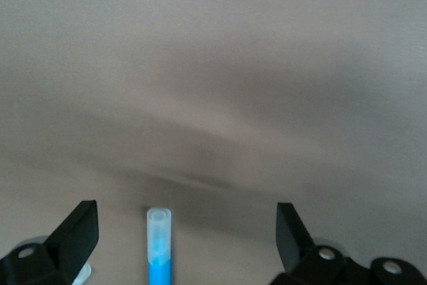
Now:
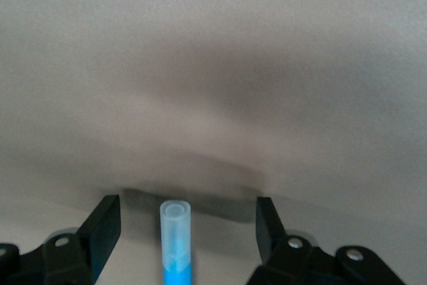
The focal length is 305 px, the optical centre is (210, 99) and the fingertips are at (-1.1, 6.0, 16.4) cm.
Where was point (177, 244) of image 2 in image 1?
[159, 243]
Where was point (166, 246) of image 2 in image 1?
[150, 244]
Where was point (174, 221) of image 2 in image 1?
[157, 224]
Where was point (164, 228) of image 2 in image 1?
[149, 229]
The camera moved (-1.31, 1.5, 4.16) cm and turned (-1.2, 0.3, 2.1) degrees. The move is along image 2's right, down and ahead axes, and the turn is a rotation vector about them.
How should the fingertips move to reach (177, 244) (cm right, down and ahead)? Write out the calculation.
Same point in image 1: (159, 243)
Lens distortion: small
With the camera's turn undone = (159, 243) rotated by (1.2, -0.3, -2.1) degrees = (163, 237)
Parallax in x = 163 - 177 = -14 px
Pixels from centre = 163 - 210 = -47 px
Depth = (focal length * move right - pixels from centre * move ahead) / parallax = (305 * (-1.31) - (-47) * 4.16) / (-14) = (-399.55 - (-195.52)) / (-14) = -204.03 / (-14) = 14.6 cm
Right of the camera = (x - centre x) * depth / focal length = (177 - 210) * 14.6 / 305 = -1.6 cm
Down from the camera = (y - centre y) * depth / focal length = (244 - 99) * 14.6 / 305 = 6.9 cm
Offset = (right, down, depth) - fingertips = (-1.6, 6.9, 14.6) - (-1.1, 6.0, 16.4) = (-0.5, 0.9, -1.8) cm
If I closed now, would that point be between the fingertips? yes
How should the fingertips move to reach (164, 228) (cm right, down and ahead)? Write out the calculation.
Same point in image 1: (149, 229)
Lens distortion: small, but there's too little parallax to triangulate reliably
Estimated depth: about 15.1 cm
Right of the camera = (x - centre x) * depth / focal length = (164 - 210) * 15.1 / 305 = -2.3 cm
Down from the camera = (y - centre y) * depth / focal length = (228 - 99) * 15.1 / 305 = 6.4 cm
Offset = (right, down, depth) - fingertips = (-2.3, 6.4, 15.1) - (-1.1, 6.0, 16.4) = (-1.2, 0.4, -1.3) cm
If I closed now, would that point be between the fingertips? yes
